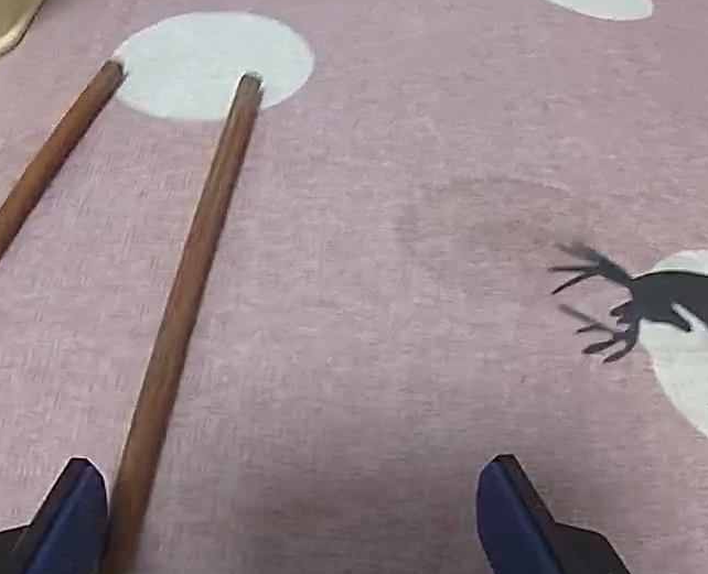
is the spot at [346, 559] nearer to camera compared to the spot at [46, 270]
yes
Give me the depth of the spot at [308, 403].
14.6 cm
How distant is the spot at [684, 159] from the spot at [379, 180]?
11.0 cm
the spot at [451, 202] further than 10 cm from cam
yes
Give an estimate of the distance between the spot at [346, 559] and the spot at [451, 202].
10.3 cm
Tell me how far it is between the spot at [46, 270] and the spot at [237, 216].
5.3 cm
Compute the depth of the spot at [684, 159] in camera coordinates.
21.1 cm
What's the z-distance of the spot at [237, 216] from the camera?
17.9 cm
